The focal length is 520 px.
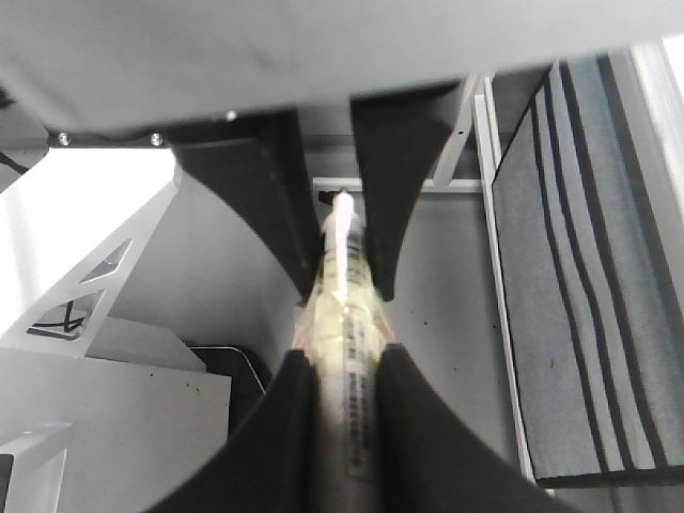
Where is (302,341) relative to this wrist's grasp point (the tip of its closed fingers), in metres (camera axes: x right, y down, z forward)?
(-0.011, -0.010, 0.002)

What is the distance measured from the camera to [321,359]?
0.107 meters

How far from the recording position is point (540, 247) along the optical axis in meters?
0.554

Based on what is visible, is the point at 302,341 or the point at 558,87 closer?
the point at 302,341

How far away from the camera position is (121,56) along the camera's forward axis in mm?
54

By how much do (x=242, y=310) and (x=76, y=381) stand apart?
2.041 ft

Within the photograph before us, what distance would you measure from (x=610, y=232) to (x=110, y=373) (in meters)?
0.506

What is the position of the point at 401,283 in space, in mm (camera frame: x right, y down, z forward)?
(121, 85, 1149)

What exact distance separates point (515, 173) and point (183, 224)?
825 mm

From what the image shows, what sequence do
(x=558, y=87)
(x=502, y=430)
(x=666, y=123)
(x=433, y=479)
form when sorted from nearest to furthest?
1. (x=433, y=479)
2. (x=666, y=123)
3. (x=558, y=87)
4. (x=502, y=430)

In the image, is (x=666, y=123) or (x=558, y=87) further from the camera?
(x=558, y=87)

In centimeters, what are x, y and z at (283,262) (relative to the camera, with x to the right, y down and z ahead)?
(-1.6, 0.4, 13.5)

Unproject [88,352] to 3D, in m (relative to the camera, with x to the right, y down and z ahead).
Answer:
(-0.277, 0.115, 0.566)

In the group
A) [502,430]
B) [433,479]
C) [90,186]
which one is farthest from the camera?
[502,430]

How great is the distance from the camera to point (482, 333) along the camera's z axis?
1.102 m

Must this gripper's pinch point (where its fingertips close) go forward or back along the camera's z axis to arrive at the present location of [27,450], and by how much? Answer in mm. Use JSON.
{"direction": "forward", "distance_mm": 244}

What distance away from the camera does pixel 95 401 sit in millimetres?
536

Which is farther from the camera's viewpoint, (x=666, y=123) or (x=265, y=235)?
(x=666, y=123)

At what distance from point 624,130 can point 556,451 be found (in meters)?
0.311

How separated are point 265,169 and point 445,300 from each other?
105.8 centimetres

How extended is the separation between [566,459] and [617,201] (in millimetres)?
247

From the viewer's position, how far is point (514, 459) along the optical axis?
100.4 centimetres

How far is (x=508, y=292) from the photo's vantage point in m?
0.667

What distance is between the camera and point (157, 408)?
641 mm

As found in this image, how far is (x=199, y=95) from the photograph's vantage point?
5.8 centimetres

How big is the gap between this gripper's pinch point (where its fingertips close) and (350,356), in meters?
0.015

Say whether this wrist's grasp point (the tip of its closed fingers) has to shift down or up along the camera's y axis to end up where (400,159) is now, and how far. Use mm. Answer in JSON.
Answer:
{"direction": "up", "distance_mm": 50}
